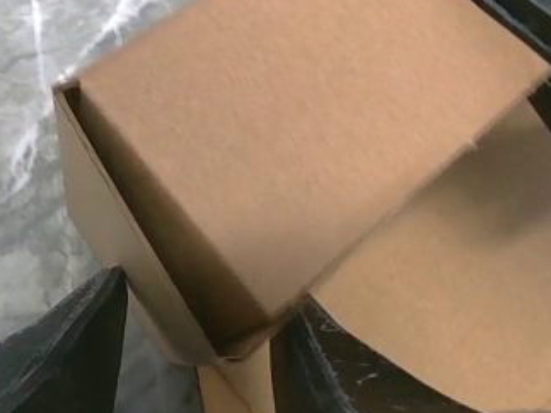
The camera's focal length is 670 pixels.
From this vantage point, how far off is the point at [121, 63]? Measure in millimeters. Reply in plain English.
The image puts the point at [121, 63] at a depth of 101 mm.

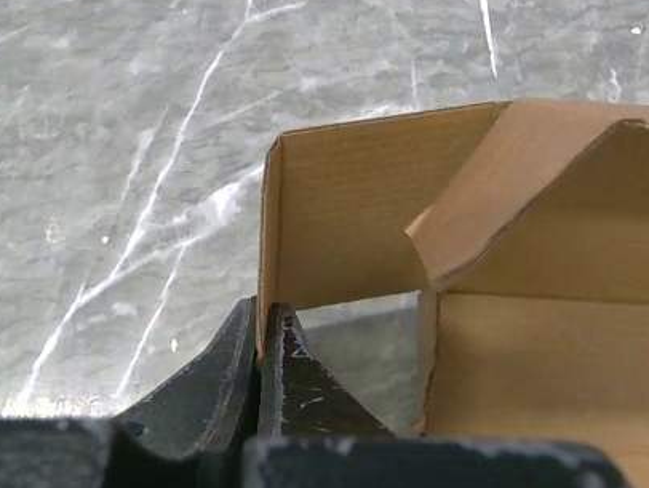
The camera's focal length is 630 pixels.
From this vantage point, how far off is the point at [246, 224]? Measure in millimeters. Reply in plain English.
The image puts the point at [246, 224] at a depth of 239 mm.

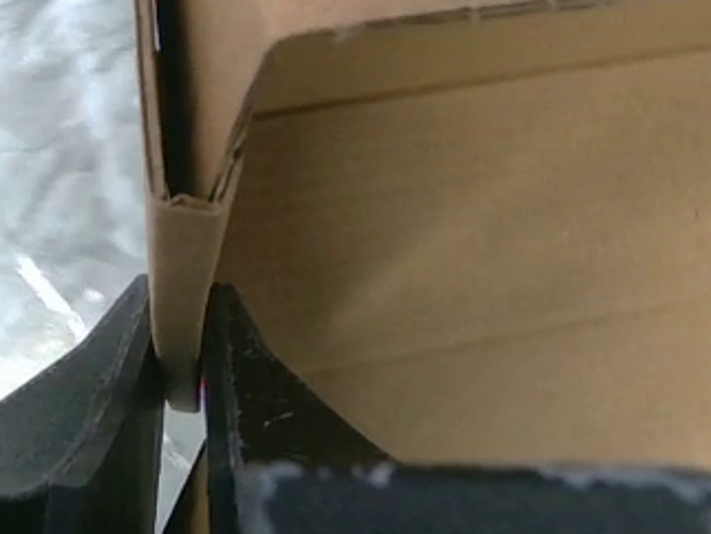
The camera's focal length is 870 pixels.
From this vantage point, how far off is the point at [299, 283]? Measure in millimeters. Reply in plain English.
The image puts the point at [299, 283] at a depth of 160 mm.

